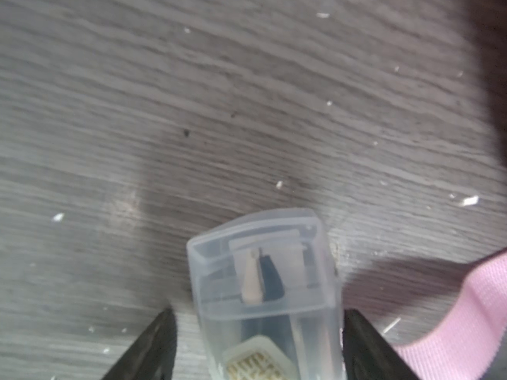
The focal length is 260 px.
<question>Operator question: how far should I jog the arm left/right and up/down to center on the pink strap at pixel 488,296, in cm? A rough figure will do.</question>
<answer>right: 9 cm, up: 0 cm</answer>
<question>The pink strap at pixel 488,296: still ahead of the fingertips after they advance 2 cm in the direction they face?</question>
<answer>no</answer>
